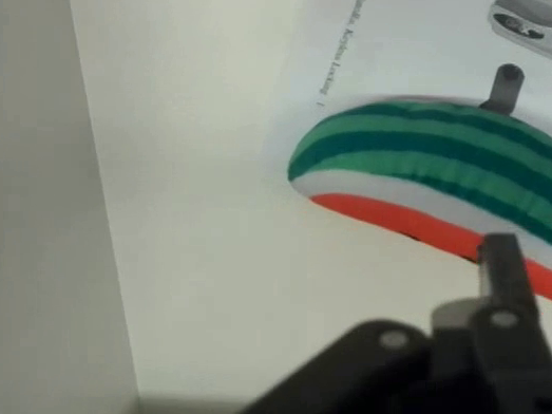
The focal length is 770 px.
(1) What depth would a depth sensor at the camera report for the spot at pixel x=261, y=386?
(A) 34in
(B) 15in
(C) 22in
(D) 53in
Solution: B
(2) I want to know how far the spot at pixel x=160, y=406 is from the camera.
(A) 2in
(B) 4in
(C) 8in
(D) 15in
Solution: D
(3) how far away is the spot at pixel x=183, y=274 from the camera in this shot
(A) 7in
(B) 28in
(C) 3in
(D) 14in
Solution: D
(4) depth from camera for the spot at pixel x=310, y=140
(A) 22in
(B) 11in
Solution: B
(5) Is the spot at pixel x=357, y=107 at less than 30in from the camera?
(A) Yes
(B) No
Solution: A
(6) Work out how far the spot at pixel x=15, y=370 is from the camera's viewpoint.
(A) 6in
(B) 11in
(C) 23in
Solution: B
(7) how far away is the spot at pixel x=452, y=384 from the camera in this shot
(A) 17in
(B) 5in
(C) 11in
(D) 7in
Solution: B
